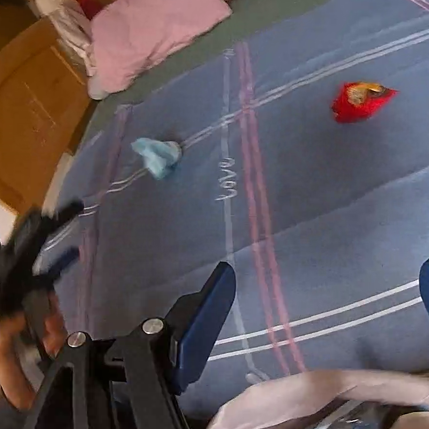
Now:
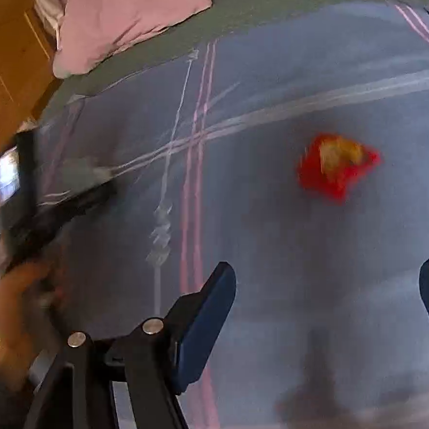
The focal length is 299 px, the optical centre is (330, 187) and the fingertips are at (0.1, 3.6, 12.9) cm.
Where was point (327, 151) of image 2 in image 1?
[354, 93]
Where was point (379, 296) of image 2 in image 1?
[411, 184]
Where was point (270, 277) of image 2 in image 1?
[322, 188]
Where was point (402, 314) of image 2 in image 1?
out of view
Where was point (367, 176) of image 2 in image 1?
[388, 105]
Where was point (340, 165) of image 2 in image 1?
[366, 101]
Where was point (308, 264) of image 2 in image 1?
[350, 172]
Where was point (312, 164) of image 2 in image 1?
[343, 105]
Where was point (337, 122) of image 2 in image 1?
[358, 74]
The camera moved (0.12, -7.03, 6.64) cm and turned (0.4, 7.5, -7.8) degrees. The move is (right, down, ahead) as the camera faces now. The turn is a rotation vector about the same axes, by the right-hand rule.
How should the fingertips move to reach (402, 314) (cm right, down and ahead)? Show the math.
In image 1: out of view, so can't triangulate
Depth by eye ≈ 18.7 cm
Right of the camera ≈ 4.9 cm
Down from the camera ≈ 8.7 cm
Offset = (right, down, depth) - fingertips = (4.9, 8.7, 18.7) - (0.1, 3.6, 12.9) = (4.8, 5.1, 5.8) cm
Would closing now pinch that exact spot? no
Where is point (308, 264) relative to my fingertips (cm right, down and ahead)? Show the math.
In image 1: (350, 172)
Lens distortion: small
Corrected for the turn = (350, 172) rotated by (-0.4, -7.5, 7.8) degrees = (313, 174)
Disparity in y = 174 - 264 = -90 px
Pixels from centre = 174 - 187 = -13 px
Depth = (focal length × move down - pixels from centre × move ahead) / disparity = (299 × (-7.03) - (-13) × 6.64) / (-90) = (-2101.97 - (-86.32)) / (-90) = -2015.65 / (-90) = 22.4 cm
Right of the camera ≈ -1.7 cm
Down from the camera ≈ 5.9 cm
Offset = (right, down, depth) - fingertips = (-1.7, 5.9, 22.4) - (0.1, 3.6, 12.9) = (-1.8, 2.3, 9.5) cm
Would closing now pinch that exact spot? no
